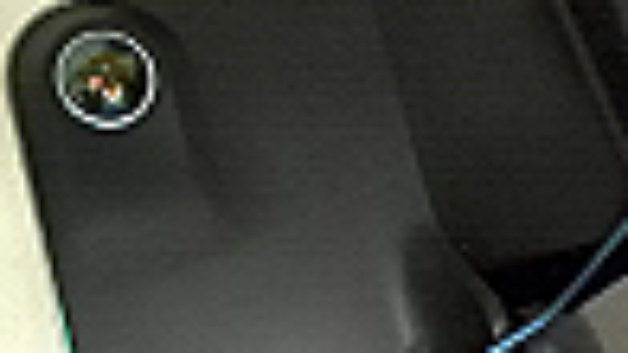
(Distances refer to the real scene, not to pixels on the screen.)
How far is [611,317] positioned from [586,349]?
0.022 metres

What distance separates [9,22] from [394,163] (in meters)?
0.445

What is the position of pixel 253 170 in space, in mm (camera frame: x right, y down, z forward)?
(-36, -4, 348)

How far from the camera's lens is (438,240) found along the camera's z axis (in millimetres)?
357

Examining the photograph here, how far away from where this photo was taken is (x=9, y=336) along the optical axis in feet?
1.880

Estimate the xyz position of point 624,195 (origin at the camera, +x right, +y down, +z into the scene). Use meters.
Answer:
(0.237, 0.015, 0.441)

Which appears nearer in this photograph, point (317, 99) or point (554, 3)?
point (317, 99)

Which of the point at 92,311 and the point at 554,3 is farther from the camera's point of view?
the point at 554,3

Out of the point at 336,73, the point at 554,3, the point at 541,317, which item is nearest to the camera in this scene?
the point at 541,317

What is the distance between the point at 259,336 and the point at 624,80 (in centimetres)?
33.6

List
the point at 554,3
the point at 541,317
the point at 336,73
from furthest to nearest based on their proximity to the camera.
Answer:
the point at 554,3, the point at 336,73, the point at 541,317

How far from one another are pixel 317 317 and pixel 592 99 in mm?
288

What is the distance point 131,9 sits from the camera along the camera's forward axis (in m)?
0.345

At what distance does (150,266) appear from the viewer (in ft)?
1.076

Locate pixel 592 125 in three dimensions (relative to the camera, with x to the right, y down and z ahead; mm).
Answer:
(218, -40, 453)

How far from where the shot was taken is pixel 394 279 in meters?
0.349

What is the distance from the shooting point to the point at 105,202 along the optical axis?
32.7 cm

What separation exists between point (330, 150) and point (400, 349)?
12.7cm

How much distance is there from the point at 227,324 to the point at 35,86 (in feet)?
0.554

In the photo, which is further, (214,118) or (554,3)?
(554,3)

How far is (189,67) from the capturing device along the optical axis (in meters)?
0.349

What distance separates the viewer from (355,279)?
34.6 centimetres

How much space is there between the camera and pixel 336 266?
0.345 m
